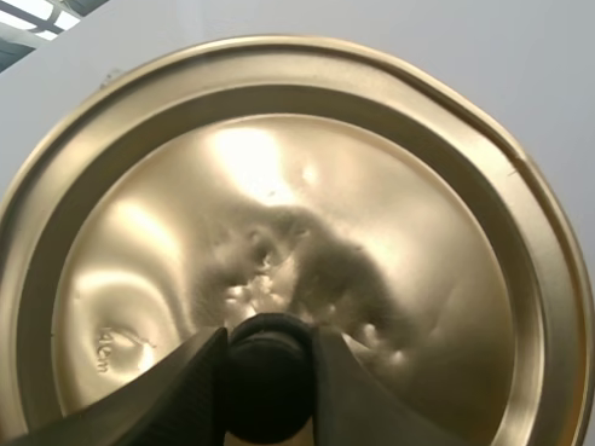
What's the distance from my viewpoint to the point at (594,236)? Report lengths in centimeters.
Around 33.4 centimeters
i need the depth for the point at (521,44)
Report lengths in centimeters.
Around 31.6 centimeters
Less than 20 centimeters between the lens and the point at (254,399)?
Yes
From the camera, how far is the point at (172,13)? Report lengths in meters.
Around 0.345 meters
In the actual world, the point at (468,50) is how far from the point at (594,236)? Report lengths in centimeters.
Around 16.5 centimeters
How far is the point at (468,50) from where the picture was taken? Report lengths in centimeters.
Around 31.9 centimeters
